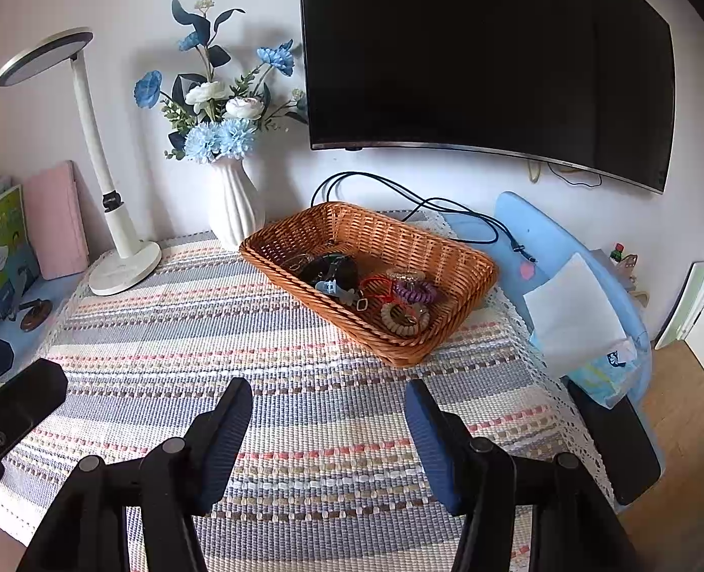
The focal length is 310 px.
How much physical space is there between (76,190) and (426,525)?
783mm

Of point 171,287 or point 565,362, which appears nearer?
point 565,362

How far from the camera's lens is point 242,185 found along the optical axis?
0.445m

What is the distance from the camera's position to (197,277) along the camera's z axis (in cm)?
44.3

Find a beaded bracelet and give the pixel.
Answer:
[406, 317]

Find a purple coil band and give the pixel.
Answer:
[416,292]

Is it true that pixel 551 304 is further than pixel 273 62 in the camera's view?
No

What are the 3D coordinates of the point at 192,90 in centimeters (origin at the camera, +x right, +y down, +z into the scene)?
(-21.9, -28.3, 33.7)

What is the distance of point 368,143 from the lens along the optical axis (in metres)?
0.427

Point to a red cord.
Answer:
[376, 287]

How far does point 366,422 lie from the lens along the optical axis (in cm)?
25.7

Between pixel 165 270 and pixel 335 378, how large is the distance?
1.192ft

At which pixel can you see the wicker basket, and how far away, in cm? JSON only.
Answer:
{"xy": [438, 256], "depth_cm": 38.6}

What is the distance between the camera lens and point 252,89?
15.55 inches

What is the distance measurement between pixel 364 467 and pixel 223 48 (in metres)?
0.610

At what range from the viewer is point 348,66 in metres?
0.356

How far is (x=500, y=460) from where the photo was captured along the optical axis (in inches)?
2.65

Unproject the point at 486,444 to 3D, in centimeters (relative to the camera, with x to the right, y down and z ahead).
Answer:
(3.9, 4.4, 7.5)

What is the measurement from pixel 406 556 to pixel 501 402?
169 millimetres

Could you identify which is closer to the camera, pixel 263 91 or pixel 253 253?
pixel 253 253

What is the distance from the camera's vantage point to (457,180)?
586mm
